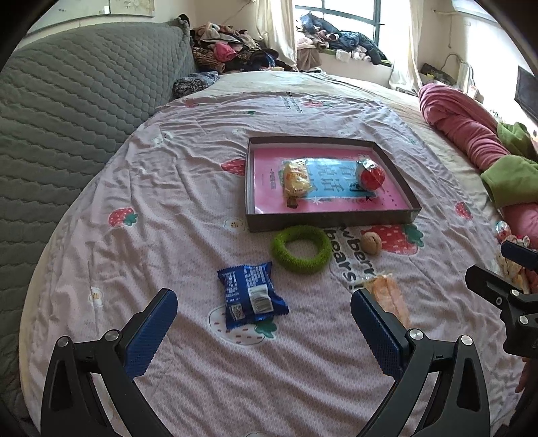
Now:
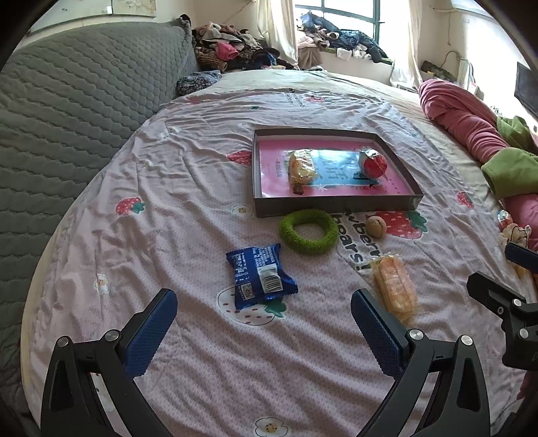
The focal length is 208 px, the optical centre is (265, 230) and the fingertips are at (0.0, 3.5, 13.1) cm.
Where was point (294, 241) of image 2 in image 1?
[286, 260]
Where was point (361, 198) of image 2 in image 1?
[357, 213]
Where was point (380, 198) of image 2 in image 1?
[377, 213]
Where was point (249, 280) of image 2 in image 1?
[240, 301]
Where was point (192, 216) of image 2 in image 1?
[184, 230]
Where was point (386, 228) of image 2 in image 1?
[381, 244]
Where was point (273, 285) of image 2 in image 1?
[263, 306]
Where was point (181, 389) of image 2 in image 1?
[174, 404]
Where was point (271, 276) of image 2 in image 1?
[262, 298]
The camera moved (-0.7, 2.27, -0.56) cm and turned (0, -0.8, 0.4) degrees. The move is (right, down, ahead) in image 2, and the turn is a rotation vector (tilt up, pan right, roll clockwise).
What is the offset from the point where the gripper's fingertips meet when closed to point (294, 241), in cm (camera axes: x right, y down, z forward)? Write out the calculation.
Match in image 1: (286, 260)
Lens distortion: small
Corrected for the turn = (286, 260) rotated by (0, 0.8, -0.4) degrees = (289, 260)
Shift in y = 260 - 241 = 19 px
Pixels from centre = 260 - 230 = 30 px
Depth = (focal length * move down - pixels from centre * move ahead) / shift = (208 * 2.27 - 30 * (-0.56)) / 19 = (472.16 - (-16.8)) / 19 = 488.96 / 19 = 25.7 cm
Right of the camera = (x - centre x) * depth / focal length = (294 - 265) * 25.7 / 208 = 3.6 cm
Down from the camera = (y - centre y) * depth / focal length = (241 - 230) * 25.7 / 208 = 1.4 cm
Offset = (right, down, depth) - fingertips = (3.6, 1.4, 25.7) - (0.0, 3.5, 13.1) = (3.6, -2.1, 12.6) cm
Between the fingers? no
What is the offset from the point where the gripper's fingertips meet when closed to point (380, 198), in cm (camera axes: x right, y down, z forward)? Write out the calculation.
Match in image 1: (377, 213)
Lens distortion: too large to triangulate
Depth by eye ≈ 29.2 cm
Right of the camera ≈ 18.3 cm
Down from the camera ≈ -5.1 cm
Offset = (right, down, depth) - fingertips = (18.3, -5.1, 29.2) - (0.0, 3.5, 13.1) = (18.3, -8.6, 16.1) cm
Between the fingers? no
